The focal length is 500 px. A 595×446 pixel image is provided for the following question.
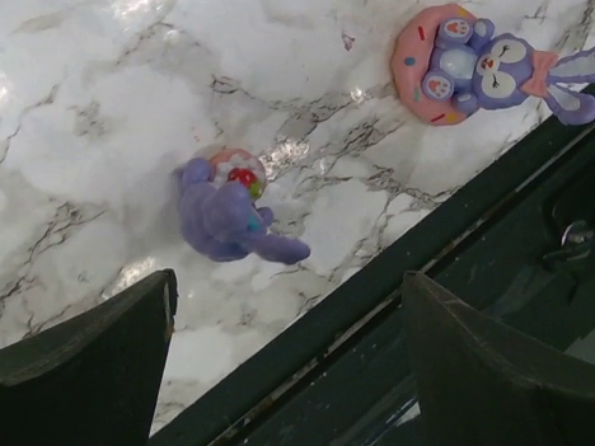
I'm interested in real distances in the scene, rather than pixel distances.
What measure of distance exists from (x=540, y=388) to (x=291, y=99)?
8.07 inches

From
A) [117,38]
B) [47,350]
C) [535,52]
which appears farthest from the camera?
[535,52]

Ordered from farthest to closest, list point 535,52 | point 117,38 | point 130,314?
point 535,52 → point 117,38 → point 130,314

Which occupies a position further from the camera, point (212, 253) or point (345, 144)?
point (345, 144)

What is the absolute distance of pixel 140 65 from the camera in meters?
0.22

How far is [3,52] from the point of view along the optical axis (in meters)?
0.20

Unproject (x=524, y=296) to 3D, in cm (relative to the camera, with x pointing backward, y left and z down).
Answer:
(-33.1, -15.3, 5.0)

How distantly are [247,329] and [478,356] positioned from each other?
0.19 meters

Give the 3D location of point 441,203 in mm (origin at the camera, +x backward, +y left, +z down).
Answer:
(-297, -87, -11)

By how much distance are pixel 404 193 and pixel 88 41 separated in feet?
0.58

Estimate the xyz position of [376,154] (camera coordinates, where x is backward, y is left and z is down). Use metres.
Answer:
(-0.272, -0.043, -0.038)

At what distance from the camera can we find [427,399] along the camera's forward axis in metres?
0.12

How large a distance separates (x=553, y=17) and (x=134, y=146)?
0.851 ft

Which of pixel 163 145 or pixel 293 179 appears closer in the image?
pixel 163 145

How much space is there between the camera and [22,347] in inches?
3.61

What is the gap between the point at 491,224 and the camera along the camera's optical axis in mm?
315

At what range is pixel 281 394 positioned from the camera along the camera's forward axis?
28.0cm

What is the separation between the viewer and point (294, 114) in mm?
250

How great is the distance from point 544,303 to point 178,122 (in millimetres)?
270

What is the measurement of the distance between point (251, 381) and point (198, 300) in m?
0.06

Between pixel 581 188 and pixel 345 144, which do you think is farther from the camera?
pixel 581 188

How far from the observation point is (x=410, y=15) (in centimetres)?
26.3

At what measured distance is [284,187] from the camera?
255 mm
